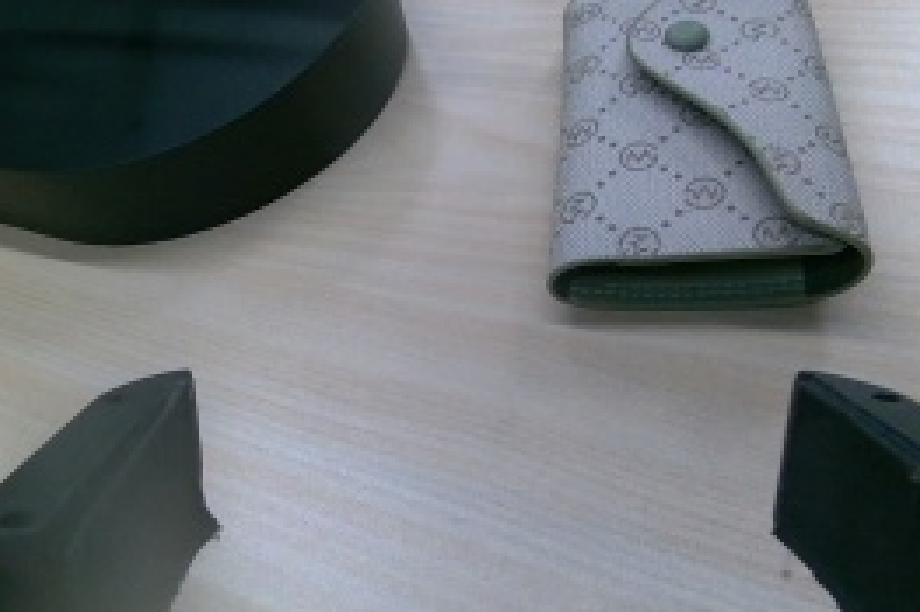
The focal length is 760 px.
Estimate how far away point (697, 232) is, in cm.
16.0
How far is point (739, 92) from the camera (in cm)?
17.0
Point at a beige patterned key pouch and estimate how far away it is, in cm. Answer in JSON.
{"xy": [708, 204], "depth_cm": 16.2}
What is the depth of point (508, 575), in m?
0.15
